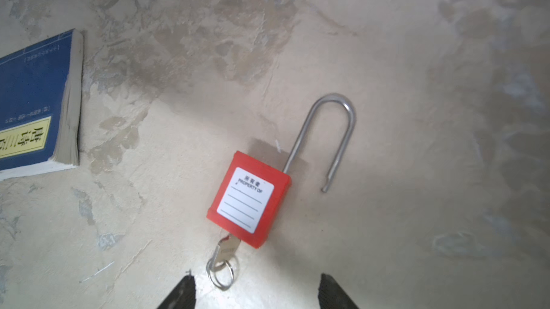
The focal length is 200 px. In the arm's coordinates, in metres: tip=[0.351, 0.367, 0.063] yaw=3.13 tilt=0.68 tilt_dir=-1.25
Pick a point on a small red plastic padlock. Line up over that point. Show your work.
Small red plastic padlock: at (243, 209)
Spot straight below the gripper: (272, 265)
Offset right in the picture ≈ -0.013 m
Offset up in the picture ≈ 0.034 m
Picture right, in the arm's axes = (cos(yaw), sin(yaw)) = (cos(3.13), sin(3.13)) = (-1.000, 0.012)
Picture up, in the arm's axes = (-sin(yaw), cos(yaw)) = (-0.012, -1.000)
Move = offset right × picture right + offset up × picture up = -0.013 × (-1.000, 0.012) + 0.034 × (-0.012, -1.000) = (0.013, -0.034) m
Target = tip + move = (0.351, 0.367) + (0.013, -0.034) = (0.364, 0.333) m
Length of the move = √(0.013² + (-0.034)²) = 0.036 m
Lined up before the move (within 0.02 m)? 0.036 ≥ 0.02, so no
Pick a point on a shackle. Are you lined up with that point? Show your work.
Shackle: at (336, 98)
Spot straight below the gripper: (272, 265)
Offset right in the picture ≈ 0.046 m
Offset up in the picture ≈ 0.104 m
Picture right, in the arm's axes = (cos(yaw), sin(yaw)) = (cos(3.13), sin(3.13)) = (-1.000, 0.012)
Picture up, in the arm's axes = (-sin(yaw), cos(yaw)) = (-0.012, -1.000)
Move = offset right × picture right + offset up × picture up = 0.046 × (-1.000, 0.012) + 0.104 × (-0.012, -1.000) = (-0.047, -0.103) m
Target = tip + move = (0.351, 0.367) + (-0.047, -0.103) = (0.304, 0.264) m
Length of the move = √((-0.047)² + (-0.103)²) = 0.113 m
Lined up (within 0.02 m)? 0.113 ≥ 0.02, so no
